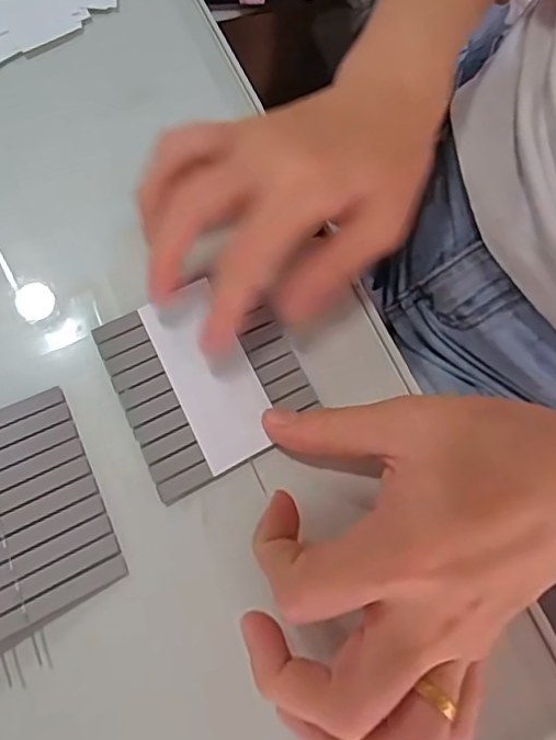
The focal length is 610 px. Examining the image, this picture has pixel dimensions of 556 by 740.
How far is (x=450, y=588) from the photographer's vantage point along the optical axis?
23.4cm

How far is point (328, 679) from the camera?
0.778ft

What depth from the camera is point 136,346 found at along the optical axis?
0.278 meters

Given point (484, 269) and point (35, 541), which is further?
point (484, 269)

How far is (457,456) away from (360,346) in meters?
0.070

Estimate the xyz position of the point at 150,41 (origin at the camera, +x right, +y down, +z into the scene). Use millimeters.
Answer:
(-73, -190, 316)

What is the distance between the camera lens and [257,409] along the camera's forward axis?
0.283 m

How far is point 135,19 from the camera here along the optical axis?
312 mm

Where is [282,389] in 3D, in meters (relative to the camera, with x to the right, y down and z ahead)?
(0.000, 0.005, 0.287)

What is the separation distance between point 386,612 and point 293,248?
4.97 inches

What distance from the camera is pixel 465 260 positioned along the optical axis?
0.384 meters

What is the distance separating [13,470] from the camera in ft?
0.850

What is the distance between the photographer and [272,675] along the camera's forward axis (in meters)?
0.242

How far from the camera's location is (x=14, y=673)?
0.845 feet

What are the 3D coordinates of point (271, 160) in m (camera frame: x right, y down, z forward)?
(-0.003, -0.086, 0.241)

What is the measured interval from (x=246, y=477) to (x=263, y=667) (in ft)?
0.212

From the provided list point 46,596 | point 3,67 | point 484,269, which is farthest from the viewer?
point 484,269

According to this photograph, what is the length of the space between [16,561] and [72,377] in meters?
0.071

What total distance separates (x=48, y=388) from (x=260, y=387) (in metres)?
0.092

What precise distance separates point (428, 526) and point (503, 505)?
0.084 feet

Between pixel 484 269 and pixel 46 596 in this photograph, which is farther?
pixel 484 269

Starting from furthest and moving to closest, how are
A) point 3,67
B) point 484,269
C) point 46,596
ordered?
point 484,269 → point 3,67 → point 46,596
